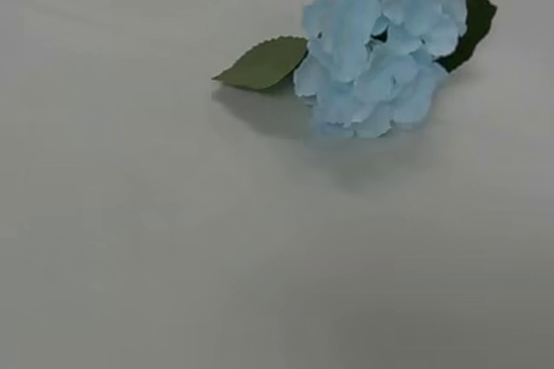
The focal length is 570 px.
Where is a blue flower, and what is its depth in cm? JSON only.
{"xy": [376, 35], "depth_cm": 39.2}
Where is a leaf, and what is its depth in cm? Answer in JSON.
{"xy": [269, 63], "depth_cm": 46.0}
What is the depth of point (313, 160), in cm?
44.7
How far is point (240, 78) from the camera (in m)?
0.45
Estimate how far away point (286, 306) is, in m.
0.41
